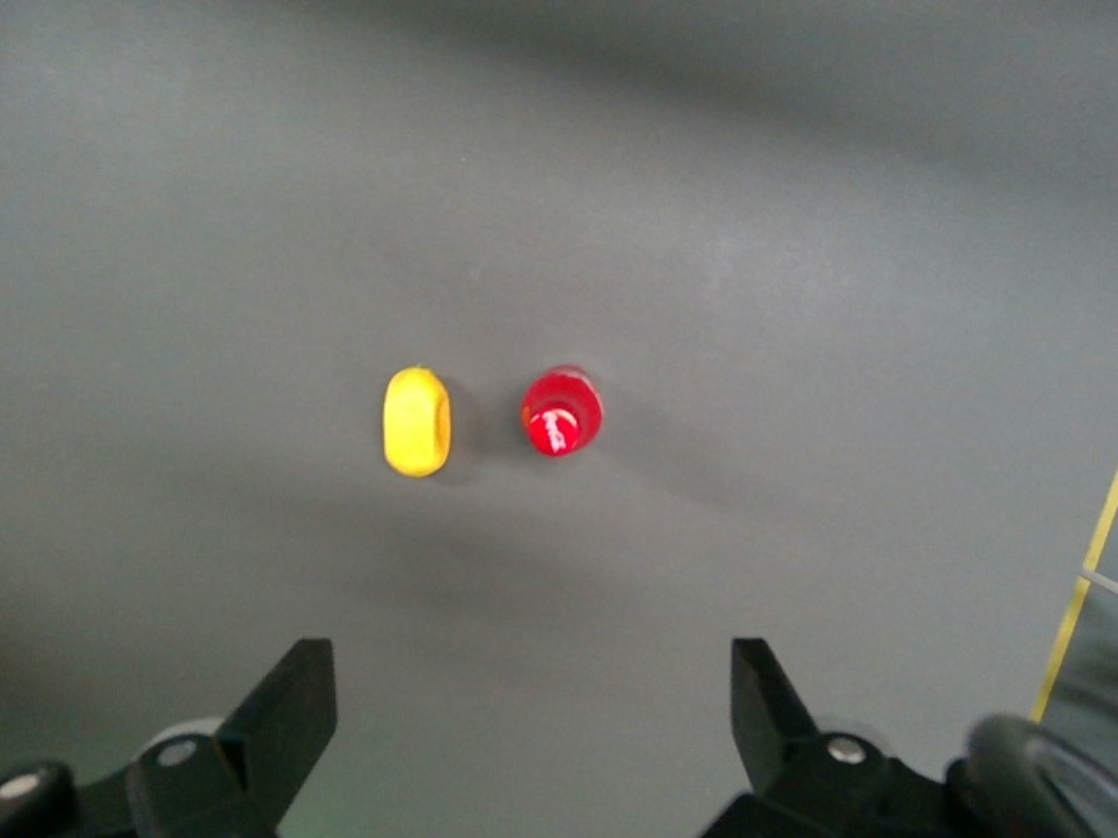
How wide should I open the fingers to get around the lemon (centimeters)?
5 cm.
What size is the lemon along its longest edge (centimeters)?
8 cm.
Distance of the lemon from the lens (centimeters)?
48 cm.
